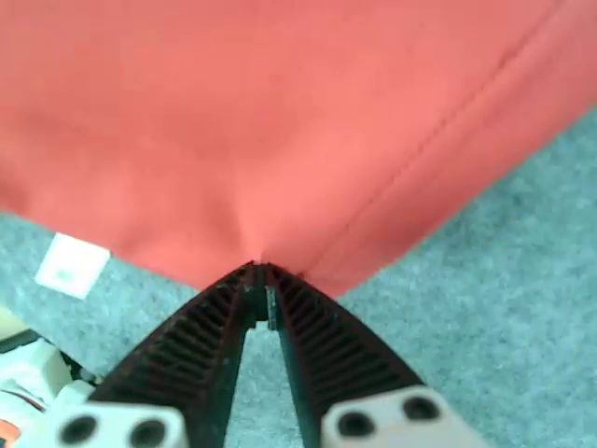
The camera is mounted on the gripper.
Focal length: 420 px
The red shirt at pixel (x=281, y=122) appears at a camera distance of 13 cm.
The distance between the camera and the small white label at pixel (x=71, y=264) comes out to 17 cm.
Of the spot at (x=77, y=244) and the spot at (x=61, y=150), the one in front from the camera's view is the spot at (x=61, y=150).
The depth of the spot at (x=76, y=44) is 12 cm.
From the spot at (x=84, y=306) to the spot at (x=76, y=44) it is 11 cm.
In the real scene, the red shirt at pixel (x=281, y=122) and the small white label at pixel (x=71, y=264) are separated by 10 cm, point to point.
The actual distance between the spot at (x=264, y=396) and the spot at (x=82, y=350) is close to 9 cm.
